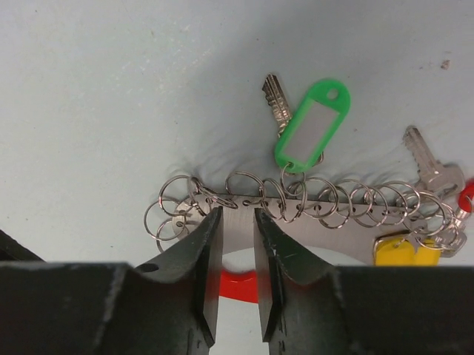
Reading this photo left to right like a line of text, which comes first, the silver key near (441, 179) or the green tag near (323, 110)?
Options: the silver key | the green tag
the green tag
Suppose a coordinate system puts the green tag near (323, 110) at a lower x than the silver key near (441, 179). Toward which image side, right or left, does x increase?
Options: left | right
right
